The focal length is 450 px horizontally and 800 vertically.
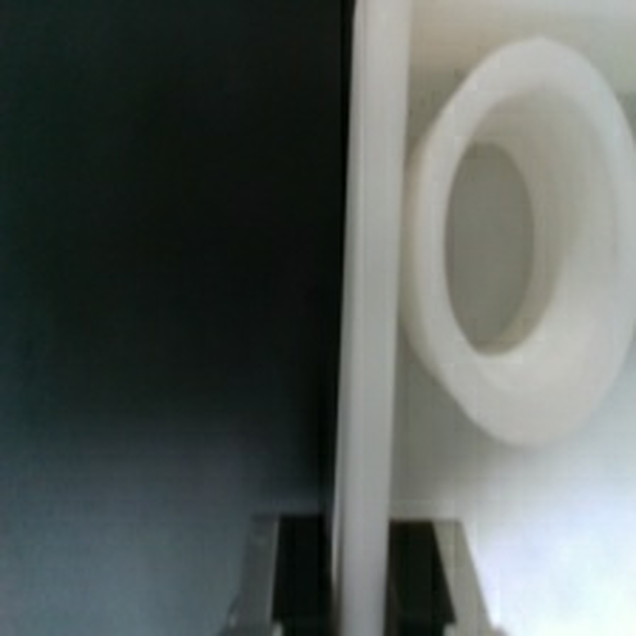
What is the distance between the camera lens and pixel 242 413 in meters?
0.10

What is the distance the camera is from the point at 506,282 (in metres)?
0.12

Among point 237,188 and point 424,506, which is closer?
point 237,188

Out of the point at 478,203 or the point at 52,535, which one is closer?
the point at 52,535

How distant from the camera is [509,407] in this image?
0.335 feet

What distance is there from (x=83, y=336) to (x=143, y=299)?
13mm

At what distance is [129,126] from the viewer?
0.311 ft

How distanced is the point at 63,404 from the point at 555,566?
126mm

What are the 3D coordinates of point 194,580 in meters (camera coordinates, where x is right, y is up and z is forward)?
(-0.028, -0.033, 0.100)

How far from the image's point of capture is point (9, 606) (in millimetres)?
98

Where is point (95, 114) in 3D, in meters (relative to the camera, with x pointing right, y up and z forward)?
(-0.048, 0.023, 0.094)

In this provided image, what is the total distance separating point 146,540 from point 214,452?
0.02 meters

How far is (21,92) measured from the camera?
93mm

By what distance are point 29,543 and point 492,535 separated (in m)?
0.11

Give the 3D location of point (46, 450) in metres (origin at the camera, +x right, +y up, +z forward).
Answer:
(-0.059, -0.017, 0.097)

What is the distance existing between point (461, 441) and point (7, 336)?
10.9 cm

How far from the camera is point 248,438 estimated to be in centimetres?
9.9

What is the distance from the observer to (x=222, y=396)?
0.10 meters

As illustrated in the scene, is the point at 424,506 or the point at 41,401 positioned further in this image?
the point at 424,506

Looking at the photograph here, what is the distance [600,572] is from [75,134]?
0.15m

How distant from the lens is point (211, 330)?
9.8 centimetres
